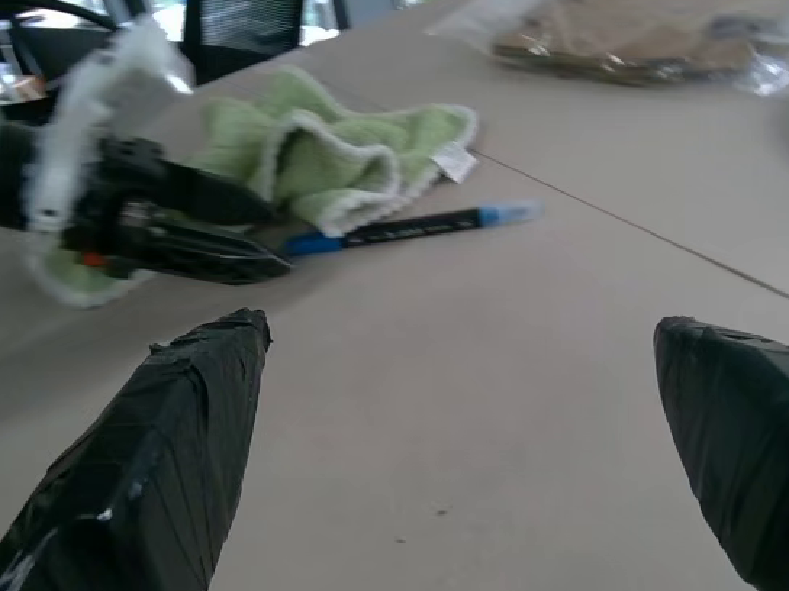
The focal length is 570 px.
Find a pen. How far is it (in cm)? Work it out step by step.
Position in the image: (485, 216)
Edges: (284, 248), (541, 208)
Size in pixels = √((541 − 284)² + (248 − 208)²) = 260 px
Real size ≈ 14.6 cm
Distance = focal length × real size / size in pixels = 570 × 14.6 / 260 = 32.0 cm
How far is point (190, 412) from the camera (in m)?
0.068
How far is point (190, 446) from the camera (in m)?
0.067
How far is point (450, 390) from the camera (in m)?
0.236
